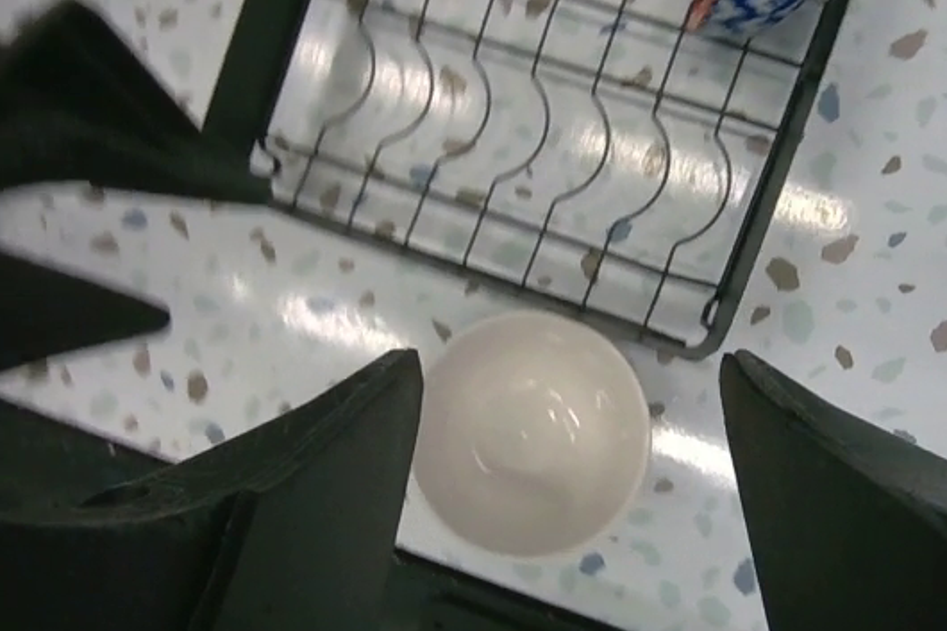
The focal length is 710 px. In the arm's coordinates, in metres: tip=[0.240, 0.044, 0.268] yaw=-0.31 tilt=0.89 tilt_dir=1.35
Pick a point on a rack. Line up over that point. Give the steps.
Rack: pixel (502, 111)
Going straight down, the gripper lands at: (624, 309)
Offset right in the image ~ -0.071 m
Offset up in the image ~ 0.116 m
Image right, in the arm's axes = (cos(yaw), sin(yaw)) = (cos(-0.31), sin(-0.31)) = (0.952, -0.305)
Image up, in the arm's axes = (-sin(yaw), cos(yaw)) = (0.305, 0.952)
Move = offset right * image right + offset up * image up = -0.071 * (0.952, -0.305) + 0.116 * (0.305, 0.952) = (-0.032, 0.132) m
Goal = tip + move = (0.240, 0.044) + (-0.032, 0.132) = (0.208, 0.176) m
Length of the move = sqrt((-0.032)**2 + 0.132**2) = 0.136 m
Lined up before the move (within 0.02 m)? 0.136 >= 0.02, so no
